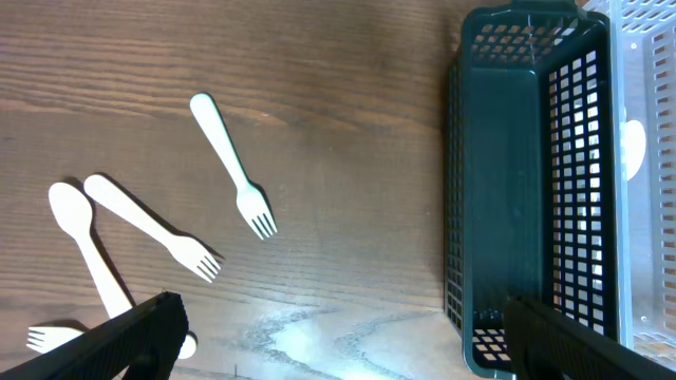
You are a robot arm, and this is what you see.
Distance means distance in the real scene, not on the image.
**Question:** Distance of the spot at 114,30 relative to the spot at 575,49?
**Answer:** The distance is about 0.451 m.

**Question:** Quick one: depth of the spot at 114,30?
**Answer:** 0.350 m or so.

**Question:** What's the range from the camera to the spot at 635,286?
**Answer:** Depth: 0.355 m.

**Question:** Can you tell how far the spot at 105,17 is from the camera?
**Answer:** It's 0.350 m away.

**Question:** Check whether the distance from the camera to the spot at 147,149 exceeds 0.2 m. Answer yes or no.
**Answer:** Yes

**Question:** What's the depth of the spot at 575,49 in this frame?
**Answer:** About 0.310 m.

